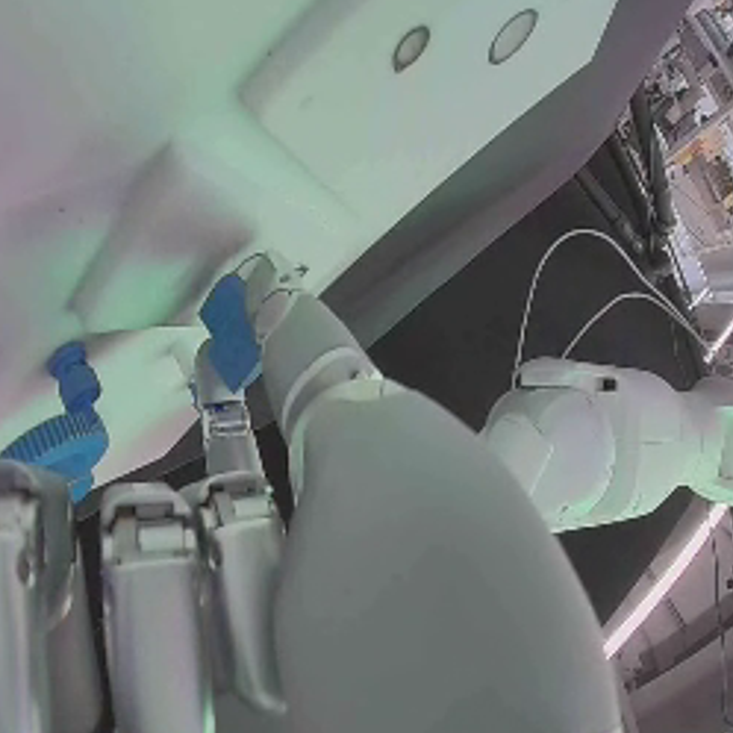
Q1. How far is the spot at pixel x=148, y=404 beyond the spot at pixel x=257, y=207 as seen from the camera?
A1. 7.9 cm.

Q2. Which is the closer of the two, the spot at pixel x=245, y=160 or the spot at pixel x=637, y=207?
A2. I'd say the spot at pixel x=245, y=160.

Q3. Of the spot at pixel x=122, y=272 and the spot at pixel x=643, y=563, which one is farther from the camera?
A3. My answer is the spot at pixel x=643, y=563.

